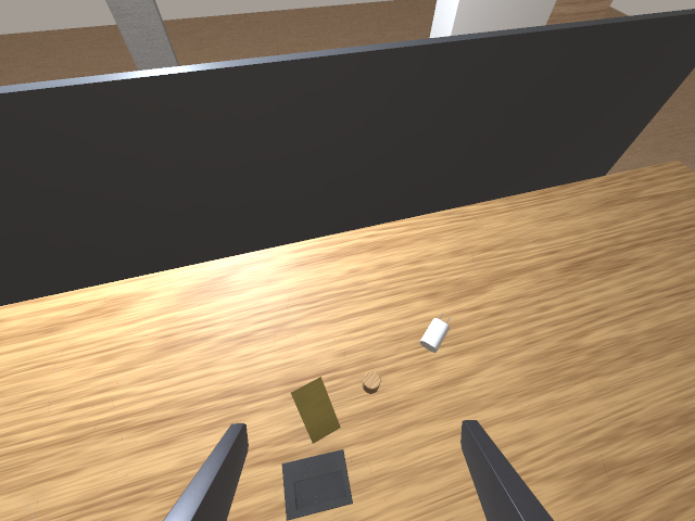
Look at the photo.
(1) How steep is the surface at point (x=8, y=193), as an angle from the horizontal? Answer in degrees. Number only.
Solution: 90
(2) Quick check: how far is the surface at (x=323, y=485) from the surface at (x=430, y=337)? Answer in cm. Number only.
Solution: 24.7
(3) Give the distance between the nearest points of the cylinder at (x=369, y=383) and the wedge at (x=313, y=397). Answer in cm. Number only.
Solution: 5.2
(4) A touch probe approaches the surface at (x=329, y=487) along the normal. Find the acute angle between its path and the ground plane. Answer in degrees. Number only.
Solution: 90
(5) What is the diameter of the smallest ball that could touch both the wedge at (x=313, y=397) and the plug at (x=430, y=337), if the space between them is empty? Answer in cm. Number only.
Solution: 16.4
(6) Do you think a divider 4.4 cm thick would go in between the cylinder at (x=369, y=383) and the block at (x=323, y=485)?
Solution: Yes.
